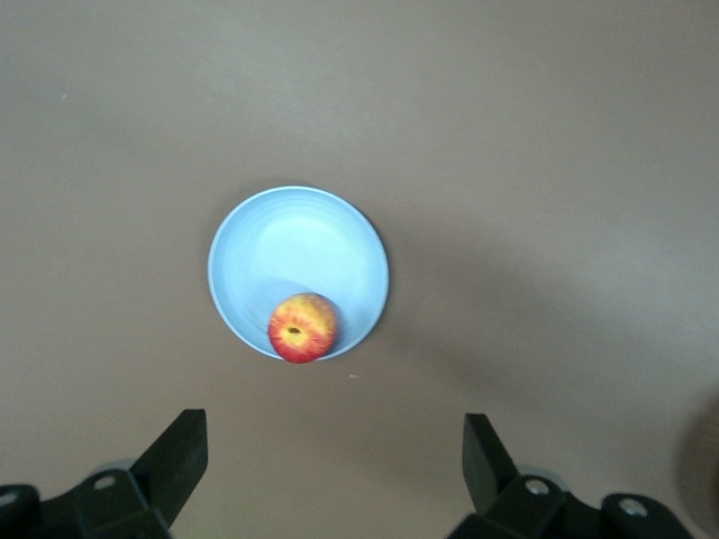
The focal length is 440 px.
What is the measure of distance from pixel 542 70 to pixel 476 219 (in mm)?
165

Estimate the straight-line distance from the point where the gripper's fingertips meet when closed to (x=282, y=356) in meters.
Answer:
0.316

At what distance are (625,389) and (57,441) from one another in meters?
0.730

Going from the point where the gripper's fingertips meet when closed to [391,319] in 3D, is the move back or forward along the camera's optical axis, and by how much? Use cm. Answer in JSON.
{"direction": "forward", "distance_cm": 34.8}

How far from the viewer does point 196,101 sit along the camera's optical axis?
471 mm

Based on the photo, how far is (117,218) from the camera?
0.506m

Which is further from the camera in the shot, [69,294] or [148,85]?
[69,294]

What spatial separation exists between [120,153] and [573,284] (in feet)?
1.749

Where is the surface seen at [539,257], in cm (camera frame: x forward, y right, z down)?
(48.6, 19.8, -1.9)

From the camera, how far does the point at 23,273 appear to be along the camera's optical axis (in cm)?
52.8

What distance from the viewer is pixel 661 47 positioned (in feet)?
1.420

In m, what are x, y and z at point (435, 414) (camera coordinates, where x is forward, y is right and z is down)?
(0.536, 0.089, 0.173)

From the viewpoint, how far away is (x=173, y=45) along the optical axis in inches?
18.13

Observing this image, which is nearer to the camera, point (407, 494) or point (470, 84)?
point (470, 84)

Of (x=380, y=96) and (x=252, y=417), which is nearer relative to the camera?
(x=380, y=96)

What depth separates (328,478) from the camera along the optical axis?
22.27 inches

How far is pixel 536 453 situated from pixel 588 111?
1.322 feet

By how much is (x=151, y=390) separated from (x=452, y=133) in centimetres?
48.1

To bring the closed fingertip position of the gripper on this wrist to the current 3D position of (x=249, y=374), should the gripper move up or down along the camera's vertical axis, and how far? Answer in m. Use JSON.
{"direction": "down", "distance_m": 0.062}

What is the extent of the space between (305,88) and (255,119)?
0.063m

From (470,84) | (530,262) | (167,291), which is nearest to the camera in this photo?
(470,84)

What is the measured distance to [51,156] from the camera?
49.4cm

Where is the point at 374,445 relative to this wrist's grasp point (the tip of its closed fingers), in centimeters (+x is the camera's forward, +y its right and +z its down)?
(38.6, 2.5, 15.5)

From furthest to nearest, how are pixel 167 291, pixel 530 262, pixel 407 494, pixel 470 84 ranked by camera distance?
pixel 407 494 → pixel 167 291 → pixel 530 262 → pixel 470 84

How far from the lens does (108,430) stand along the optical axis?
57.0 centimetres

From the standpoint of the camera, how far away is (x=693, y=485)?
536 millimetres

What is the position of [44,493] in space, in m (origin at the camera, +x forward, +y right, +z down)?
(0.599, -0.442, 0.304)
